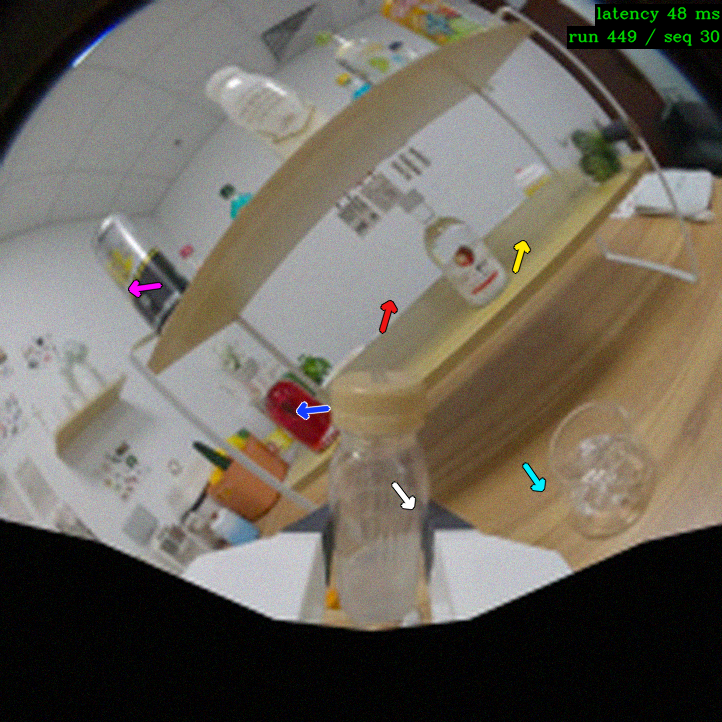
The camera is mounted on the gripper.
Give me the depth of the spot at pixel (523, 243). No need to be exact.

9 inches

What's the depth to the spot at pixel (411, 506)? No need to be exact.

4 inches

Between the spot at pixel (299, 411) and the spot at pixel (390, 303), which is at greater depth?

the spot at pixel (390, 303)

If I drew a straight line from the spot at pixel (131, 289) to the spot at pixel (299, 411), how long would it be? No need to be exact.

7 inches

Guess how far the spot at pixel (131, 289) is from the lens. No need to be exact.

8 inches

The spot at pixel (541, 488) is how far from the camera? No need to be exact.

9 inches

